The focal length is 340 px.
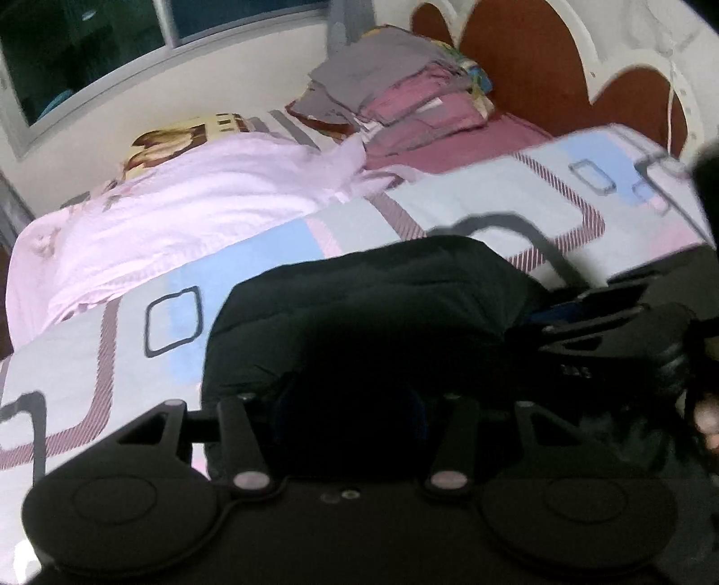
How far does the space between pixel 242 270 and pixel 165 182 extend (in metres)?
0.32

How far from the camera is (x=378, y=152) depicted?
917 millimetres

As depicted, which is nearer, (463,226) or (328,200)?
(463,226)

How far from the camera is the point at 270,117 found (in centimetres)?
119.4

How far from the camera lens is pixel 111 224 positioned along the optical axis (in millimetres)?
416

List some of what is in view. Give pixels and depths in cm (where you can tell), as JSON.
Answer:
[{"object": "headboard", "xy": [539, 59], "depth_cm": 72.0}, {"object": "crumpled pink blanket", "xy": [171, 211], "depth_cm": 42.3}, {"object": "patterned bedsheet", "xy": [134, 343], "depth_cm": 26.7}, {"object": "large black garment", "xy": [376, 306]}]

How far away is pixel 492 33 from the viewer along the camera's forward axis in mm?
815

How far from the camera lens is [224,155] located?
0.51m

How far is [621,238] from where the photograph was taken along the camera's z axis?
0.28 meters

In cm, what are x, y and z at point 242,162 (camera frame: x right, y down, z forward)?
(-18.8, -23.3, 49.7)

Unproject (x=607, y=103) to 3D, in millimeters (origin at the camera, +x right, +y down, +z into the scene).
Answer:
(698, -551, 596)

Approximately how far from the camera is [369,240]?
30.5 cm

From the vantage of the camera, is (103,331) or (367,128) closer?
(103,331)

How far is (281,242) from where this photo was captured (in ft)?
1.05

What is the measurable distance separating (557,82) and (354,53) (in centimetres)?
76.2

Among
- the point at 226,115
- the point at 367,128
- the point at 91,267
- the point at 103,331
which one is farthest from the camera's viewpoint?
the point at 226,115

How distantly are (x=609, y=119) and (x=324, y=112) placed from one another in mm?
962

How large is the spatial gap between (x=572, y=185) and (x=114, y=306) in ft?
1.85
